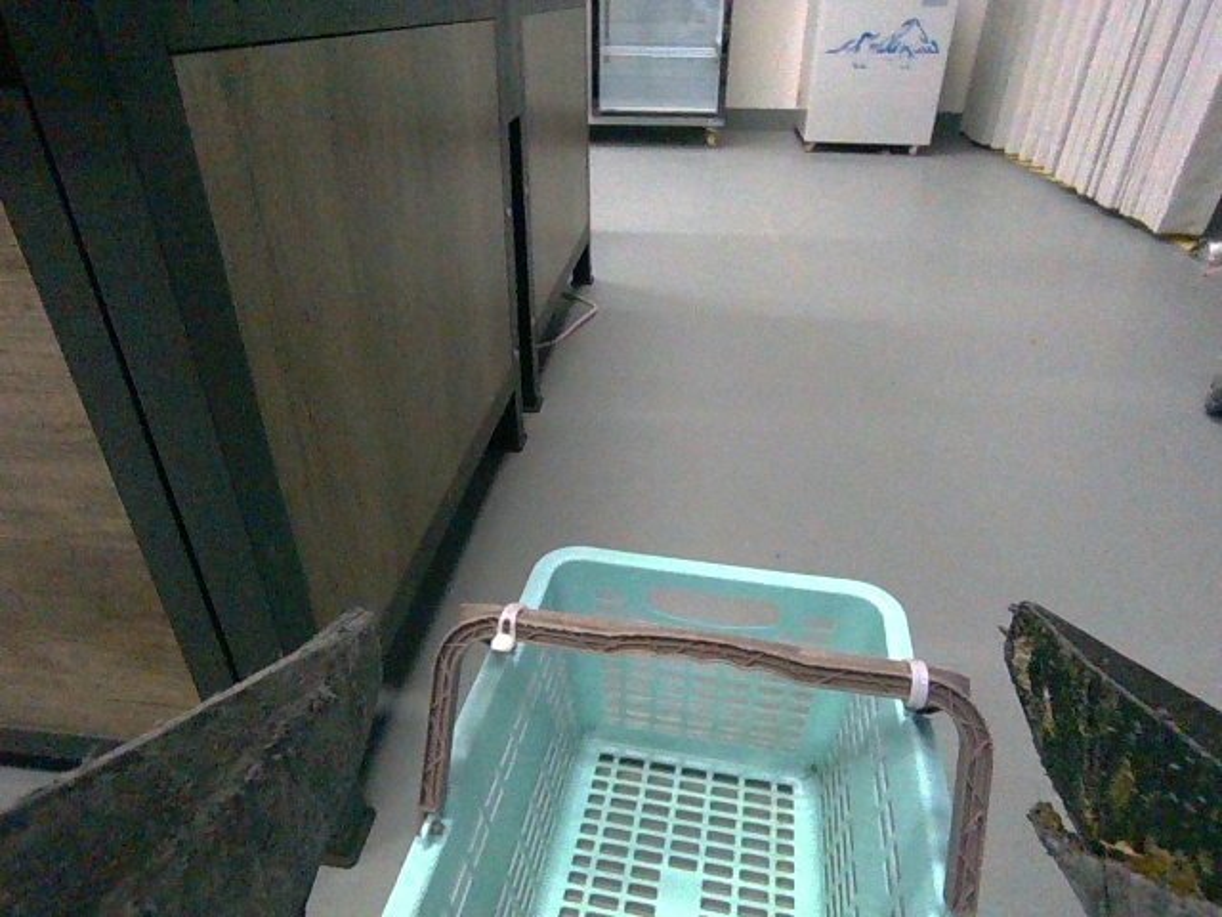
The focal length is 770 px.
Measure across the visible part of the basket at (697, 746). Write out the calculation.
True size ≈ 27.8 cm
Opposite edges: (430, 732), (986, 732)
Apparent size = 986 - 430 = 556 px
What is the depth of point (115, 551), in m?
0.464
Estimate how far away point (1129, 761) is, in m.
0.077
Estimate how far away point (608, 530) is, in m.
0.896
